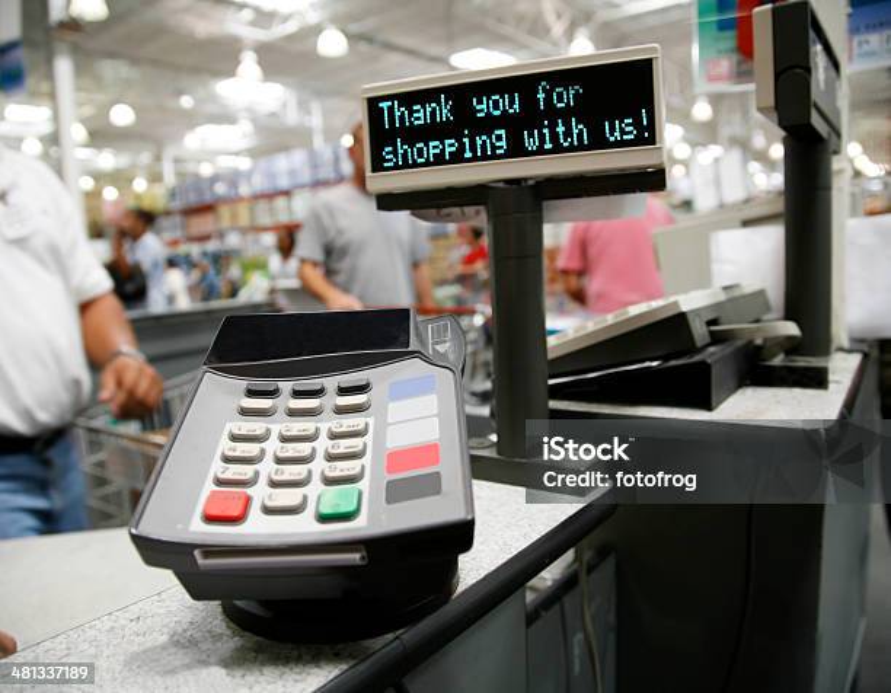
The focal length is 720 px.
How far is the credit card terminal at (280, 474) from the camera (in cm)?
50.3
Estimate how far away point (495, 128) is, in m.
0.728
